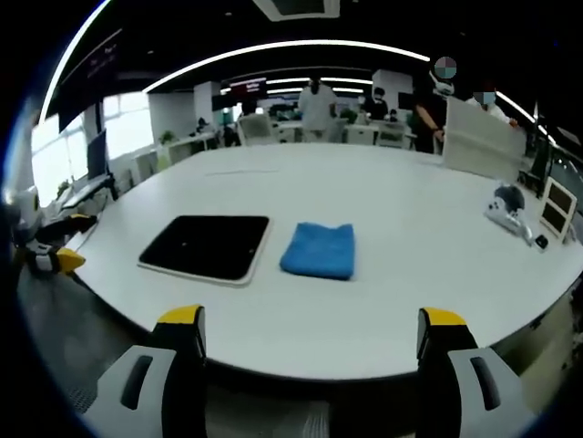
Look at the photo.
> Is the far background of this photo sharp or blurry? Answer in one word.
Blurry
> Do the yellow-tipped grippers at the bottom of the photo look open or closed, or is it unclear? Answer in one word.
Unclear
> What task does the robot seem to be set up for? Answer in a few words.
Wiping the tablet with the cloth
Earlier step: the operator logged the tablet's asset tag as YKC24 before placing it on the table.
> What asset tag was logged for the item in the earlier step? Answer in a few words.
Asset tag YKC24
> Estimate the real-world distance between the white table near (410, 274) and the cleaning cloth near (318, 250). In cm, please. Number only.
13.6
